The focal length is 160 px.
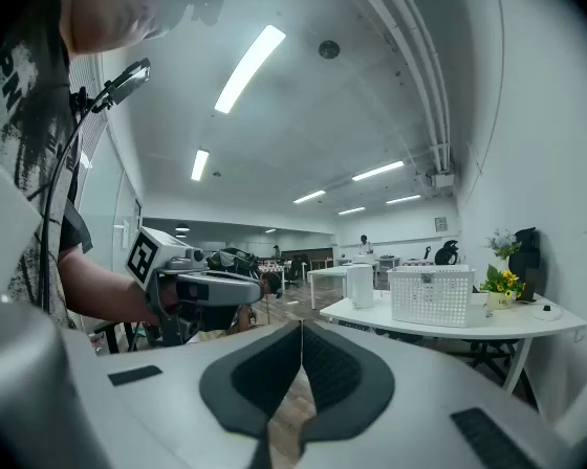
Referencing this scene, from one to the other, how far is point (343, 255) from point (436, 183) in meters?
4.440

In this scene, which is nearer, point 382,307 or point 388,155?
point 382,307

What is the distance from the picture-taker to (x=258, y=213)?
5.647m

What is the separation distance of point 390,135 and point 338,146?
1.274 meters

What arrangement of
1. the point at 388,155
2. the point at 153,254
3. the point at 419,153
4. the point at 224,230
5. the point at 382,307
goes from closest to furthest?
1. the point at 153,254
2. the point at 382,307
3. the point at 419,153
4. the point at 388,155
5. the point at 224,230

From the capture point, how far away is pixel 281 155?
13.255 feet

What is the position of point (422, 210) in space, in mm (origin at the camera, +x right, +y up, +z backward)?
(5089, 987, -5158)

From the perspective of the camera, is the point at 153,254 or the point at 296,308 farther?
the point at 296,308

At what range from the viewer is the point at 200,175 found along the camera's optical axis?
125.71 inches

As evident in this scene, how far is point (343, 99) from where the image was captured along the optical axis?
89.86 inches

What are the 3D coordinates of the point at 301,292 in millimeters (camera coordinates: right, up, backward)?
(216, -1653, -4321)

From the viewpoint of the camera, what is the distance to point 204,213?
477.1 cm

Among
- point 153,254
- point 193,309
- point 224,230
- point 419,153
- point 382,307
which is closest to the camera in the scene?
point 153,254

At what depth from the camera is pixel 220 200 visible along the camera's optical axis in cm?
504.4

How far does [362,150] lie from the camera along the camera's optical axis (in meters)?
3.669

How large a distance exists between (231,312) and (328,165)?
4.939m

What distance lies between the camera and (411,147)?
10.205 feet

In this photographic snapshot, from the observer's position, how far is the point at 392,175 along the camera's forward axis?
4479 mm

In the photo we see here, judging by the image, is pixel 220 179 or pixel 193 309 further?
pixel 220 179

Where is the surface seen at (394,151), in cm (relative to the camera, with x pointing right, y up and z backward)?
(264.0, 223.8, -349.2)

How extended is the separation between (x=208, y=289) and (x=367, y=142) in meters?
4.362

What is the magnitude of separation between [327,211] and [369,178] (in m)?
2.427

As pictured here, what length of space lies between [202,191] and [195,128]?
7.592ft
